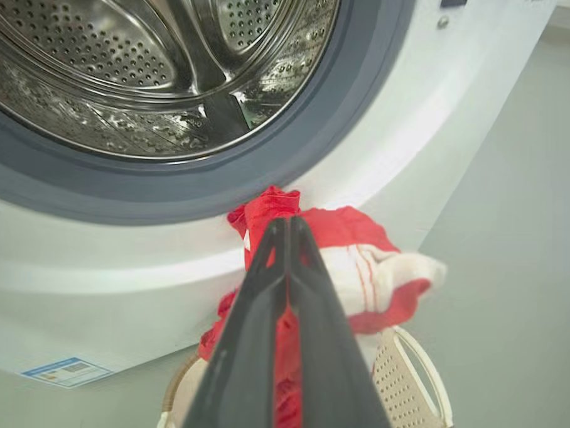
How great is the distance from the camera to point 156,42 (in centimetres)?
52.9

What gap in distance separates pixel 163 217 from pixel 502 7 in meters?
0.332

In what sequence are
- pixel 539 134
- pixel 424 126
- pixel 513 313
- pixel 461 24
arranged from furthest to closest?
pixel 539 134 > pixel 513 313 > pixel 424 126 > pixel 461 24

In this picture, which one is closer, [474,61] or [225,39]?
[474,61]

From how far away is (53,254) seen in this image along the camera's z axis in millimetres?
282

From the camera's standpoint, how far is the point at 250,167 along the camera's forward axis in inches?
12.34

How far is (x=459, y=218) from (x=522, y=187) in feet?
0.677

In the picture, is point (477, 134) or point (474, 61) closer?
point (474, 61)

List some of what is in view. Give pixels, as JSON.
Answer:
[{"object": "garment", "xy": [358, 266]}]

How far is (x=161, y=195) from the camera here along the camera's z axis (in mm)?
292

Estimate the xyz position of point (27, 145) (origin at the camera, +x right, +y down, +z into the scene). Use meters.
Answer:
(-0.211, -0.056, 0.249)

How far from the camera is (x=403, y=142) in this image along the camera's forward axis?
1.031 feet

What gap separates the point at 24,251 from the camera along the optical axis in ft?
0.878

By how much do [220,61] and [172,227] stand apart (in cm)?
42.0

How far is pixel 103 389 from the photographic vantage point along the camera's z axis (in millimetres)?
501

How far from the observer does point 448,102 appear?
0.919 feet

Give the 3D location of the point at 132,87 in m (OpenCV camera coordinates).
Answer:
(-0.285, -0.236, 0.570)

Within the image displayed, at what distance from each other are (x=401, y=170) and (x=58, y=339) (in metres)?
0.430
